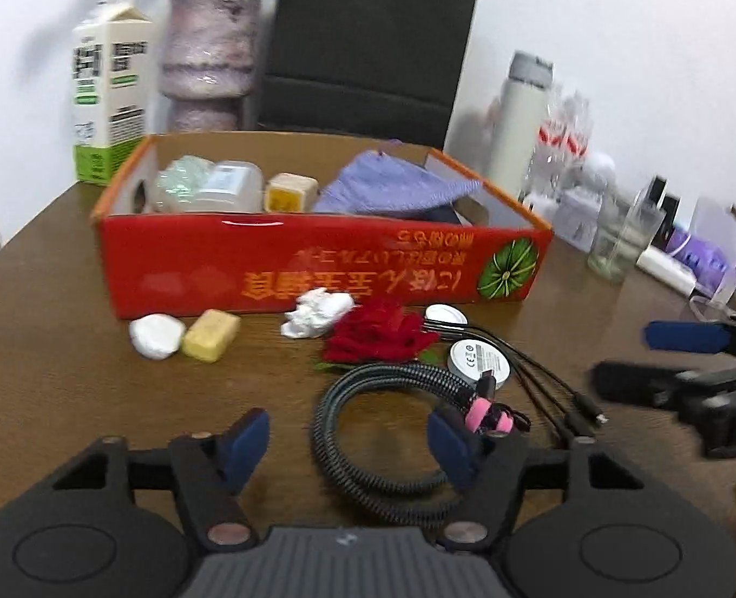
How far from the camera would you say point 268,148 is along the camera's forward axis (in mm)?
402

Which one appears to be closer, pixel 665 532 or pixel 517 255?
pixel 665 532

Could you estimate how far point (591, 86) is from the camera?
592 mm

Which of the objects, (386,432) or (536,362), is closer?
(386,432)

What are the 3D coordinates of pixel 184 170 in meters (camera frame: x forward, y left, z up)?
(0.315, 0.158, 0.114)

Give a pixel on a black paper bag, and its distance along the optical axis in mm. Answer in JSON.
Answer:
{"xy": [370, 46], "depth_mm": 442}

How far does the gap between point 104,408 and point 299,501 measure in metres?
0.109

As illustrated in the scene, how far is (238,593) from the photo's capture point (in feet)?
0.137

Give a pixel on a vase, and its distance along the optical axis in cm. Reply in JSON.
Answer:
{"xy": [210, 57], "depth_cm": 40.3}

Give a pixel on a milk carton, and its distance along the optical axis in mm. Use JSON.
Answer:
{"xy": [110, 90], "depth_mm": 332}

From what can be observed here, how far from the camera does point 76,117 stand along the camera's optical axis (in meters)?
0.352

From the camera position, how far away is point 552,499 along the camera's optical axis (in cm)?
17.1

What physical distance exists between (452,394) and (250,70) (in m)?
0.476

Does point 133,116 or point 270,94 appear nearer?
point 133,116

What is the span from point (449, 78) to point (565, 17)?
1.040 feet

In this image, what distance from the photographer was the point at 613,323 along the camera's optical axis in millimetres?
350

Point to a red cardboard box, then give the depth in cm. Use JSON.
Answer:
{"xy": [321, 268], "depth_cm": 24.7}

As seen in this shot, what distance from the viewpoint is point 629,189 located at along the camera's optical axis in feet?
2.382

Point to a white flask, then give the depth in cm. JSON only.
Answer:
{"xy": [521, 117], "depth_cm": 47.9}

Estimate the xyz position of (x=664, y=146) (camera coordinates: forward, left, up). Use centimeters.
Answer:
(67.1, -66.0, 34.3)

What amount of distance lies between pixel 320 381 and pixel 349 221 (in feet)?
0.309

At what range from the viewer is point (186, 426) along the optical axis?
0.568 feet

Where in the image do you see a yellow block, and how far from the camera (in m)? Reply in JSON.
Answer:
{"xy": [211, 334], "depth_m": 0.213}
